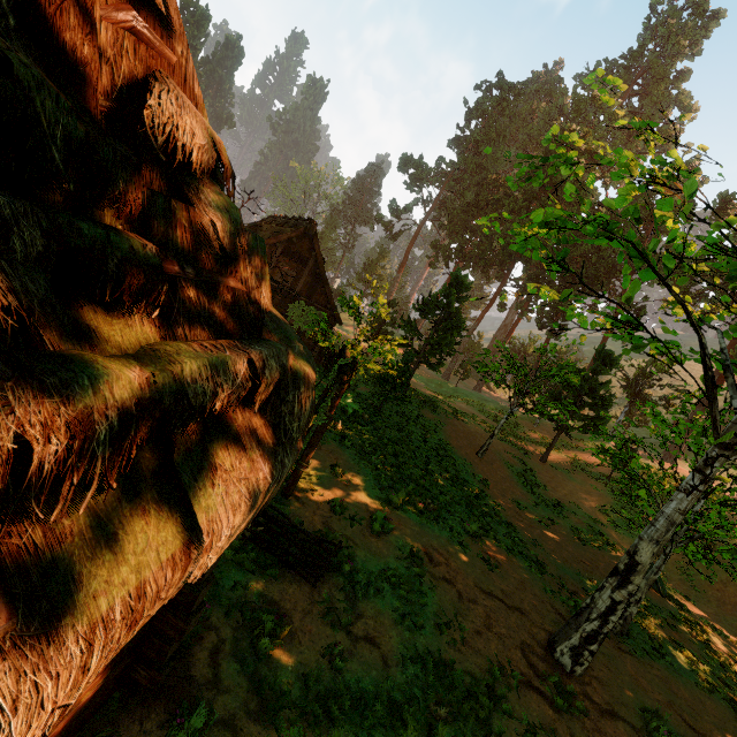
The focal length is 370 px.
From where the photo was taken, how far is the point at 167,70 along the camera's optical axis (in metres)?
2.44

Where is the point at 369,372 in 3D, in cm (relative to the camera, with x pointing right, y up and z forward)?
(4, -30, 2745)

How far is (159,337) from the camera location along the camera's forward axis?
2021mm

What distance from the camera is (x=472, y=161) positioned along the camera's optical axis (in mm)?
45719

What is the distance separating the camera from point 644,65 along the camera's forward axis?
49938mm

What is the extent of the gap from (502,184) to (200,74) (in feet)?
200

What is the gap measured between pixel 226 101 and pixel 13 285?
96.7m

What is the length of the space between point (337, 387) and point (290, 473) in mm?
2902

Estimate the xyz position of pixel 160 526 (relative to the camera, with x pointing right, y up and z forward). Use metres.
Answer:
(-0.98, -0.75, 1.74)

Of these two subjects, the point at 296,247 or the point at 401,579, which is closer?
the point at 401,579

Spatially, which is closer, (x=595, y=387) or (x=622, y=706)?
(x=622, y=706)

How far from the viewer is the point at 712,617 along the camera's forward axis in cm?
1673

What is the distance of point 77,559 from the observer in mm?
1362

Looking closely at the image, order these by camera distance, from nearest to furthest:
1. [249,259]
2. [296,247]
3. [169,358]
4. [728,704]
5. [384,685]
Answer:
[169,358] < [249,259] < [384,685] < [728,704] < [296,247]

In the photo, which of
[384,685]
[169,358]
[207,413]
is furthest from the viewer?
[384,685]

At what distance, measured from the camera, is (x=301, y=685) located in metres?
5.63

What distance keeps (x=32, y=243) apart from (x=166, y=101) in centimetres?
138

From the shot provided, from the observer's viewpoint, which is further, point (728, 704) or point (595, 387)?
point (595, 387)

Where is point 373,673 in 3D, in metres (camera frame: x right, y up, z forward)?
(0.09, -5.29, 6.39)

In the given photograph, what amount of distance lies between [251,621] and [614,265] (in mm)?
44766

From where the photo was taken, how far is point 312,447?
904 cm

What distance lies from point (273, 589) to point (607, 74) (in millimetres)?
78687

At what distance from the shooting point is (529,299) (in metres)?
42.4
